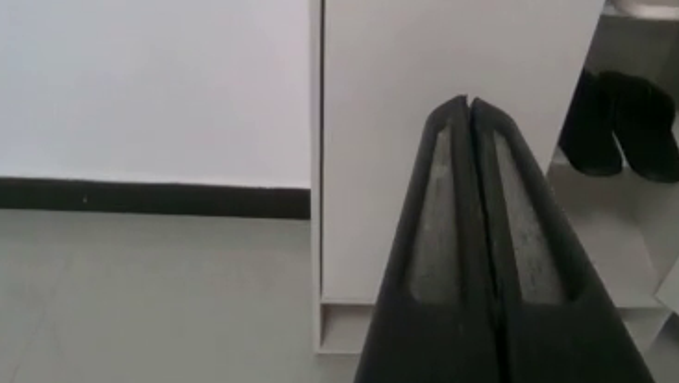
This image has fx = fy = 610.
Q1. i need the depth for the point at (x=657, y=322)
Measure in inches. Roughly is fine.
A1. 28 inches

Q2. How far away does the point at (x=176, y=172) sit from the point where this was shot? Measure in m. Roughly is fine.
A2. 0.84 metres

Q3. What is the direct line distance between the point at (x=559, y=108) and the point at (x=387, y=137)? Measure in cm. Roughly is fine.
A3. 14 centimetres

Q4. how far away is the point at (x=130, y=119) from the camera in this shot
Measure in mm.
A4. 777 millimetres

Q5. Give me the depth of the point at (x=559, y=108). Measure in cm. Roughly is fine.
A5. 47 centimetres

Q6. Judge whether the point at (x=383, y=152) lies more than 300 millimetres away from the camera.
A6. yes

